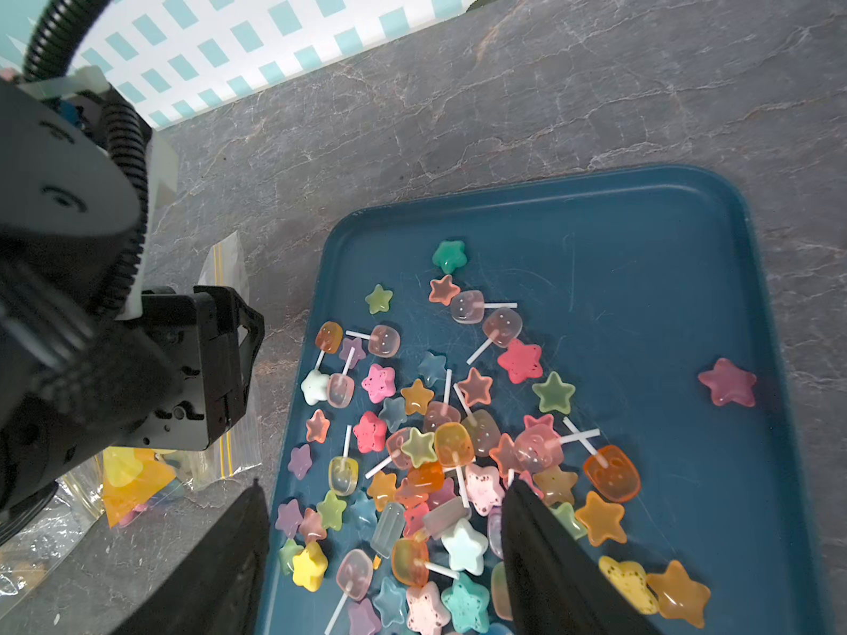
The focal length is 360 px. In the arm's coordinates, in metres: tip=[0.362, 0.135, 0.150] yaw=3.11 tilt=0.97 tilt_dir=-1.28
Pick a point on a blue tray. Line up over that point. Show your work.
Blue tray: at (621, 256)
Spot straight below the gripper: (478, 502)
Error right in the image ≈ 0.098 m
Error up in the image ≈ 0.127 m
Image right, in the arm's axes = (cos(yaw), sin(yaw)) = (cos(3.11), sin(3.11)) = (-1.000, 0.032)
Image up, in the arm's axes = (-sin(yaw), cos(yaw)) = (-0.032, -1.000)
Move = error right * image right + error up * image up = 0.098 * (-1.000, 0.032) + 0.127 * (-0.032, -1.000) = (-0.102, -0.124) m
Target = tip + move = (0.362, 0.135) + (-0.102, -0.124) = (0.260, 0.011) m
Distance to move = sqrt((-0.102)^2 + (-0.124)^2) = 0.161 m
Lined up before moving (within 0.02 m)? 0.161 >= 0.02, so no
